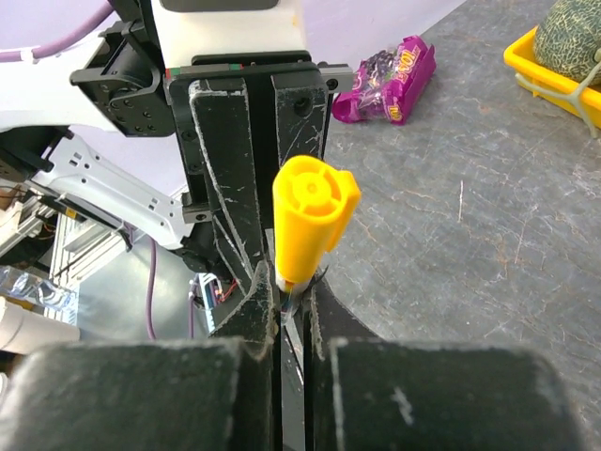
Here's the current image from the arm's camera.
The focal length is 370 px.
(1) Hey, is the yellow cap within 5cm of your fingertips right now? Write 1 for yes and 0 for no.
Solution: 0
